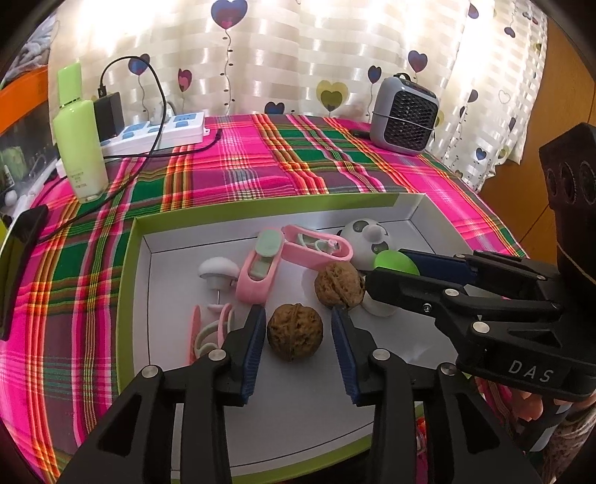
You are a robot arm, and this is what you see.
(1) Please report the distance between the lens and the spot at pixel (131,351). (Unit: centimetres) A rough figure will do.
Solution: Somewhere near 8 centimetres.
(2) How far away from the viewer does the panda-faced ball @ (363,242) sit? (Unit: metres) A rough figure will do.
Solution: It's roughly 0.16 metres from the lens.
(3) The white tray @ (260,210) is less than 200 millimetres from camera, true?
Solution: Yes
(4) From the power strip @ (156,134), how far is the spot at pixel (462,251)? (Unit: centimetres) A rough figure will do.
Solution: roughly 36 centimetres
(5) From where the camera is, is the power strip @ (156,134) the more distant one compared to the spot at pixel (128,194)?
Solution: Yes
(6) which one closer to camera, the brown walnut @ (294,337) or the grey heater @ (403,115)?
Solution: Pretty sure it's the brown walnut.
